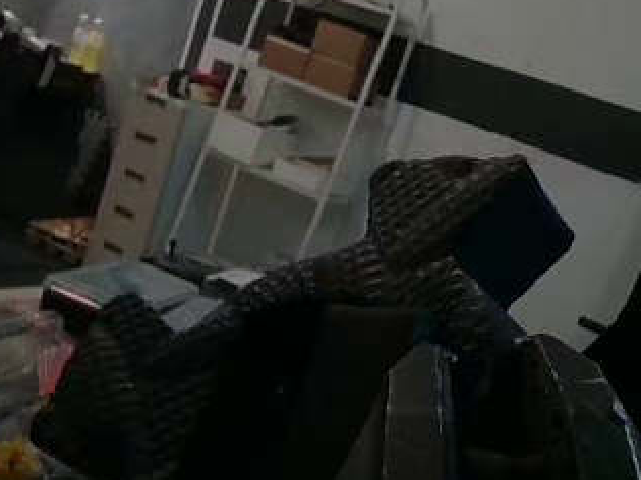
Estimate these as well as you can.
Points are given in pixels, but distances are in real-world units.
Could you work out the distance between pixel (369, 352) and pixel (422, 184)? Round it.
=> Around 0.04m.
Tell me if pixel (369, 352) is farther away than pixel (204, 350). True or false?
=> false
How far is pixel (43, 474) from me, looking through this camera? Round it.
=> The depth is 0.45m.
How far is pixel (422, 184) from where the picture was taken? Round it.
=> Approximately 0.15m.
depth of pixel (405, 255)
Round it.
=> Maybe 0.13m.
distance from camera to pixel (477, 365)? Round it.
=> It's 0.11m away.
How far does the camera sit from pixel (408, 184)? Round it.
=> Pixel (408, 184) sits about 0.15m away.
